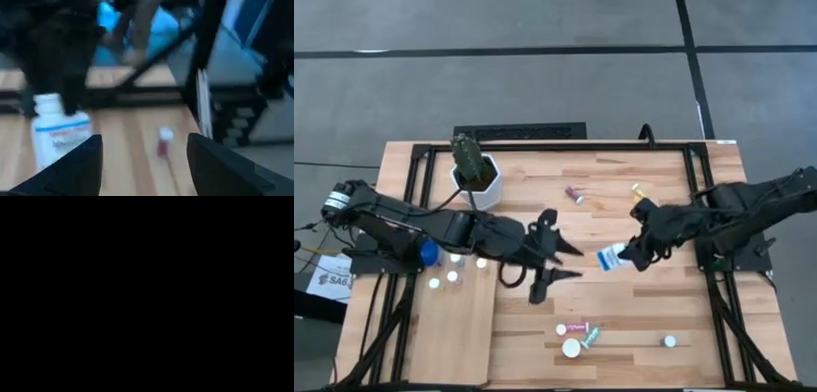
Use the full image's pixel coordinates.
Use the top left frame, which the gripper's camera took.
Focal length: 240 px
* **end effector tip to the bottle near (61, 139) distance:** 11.5 cm
